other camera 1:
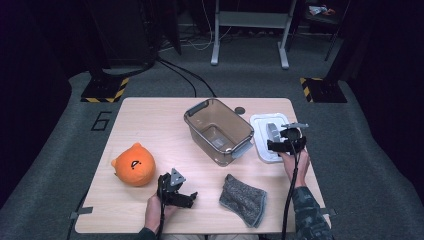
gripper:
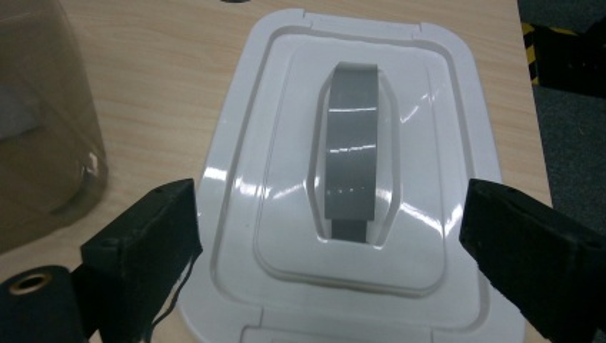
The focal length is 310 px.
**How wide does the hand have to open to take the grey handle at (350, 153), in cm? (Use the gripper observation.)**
I'd say 2.4cm.

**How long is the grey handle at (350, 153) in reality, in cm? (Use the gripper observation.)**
Estimated 9.6cm.

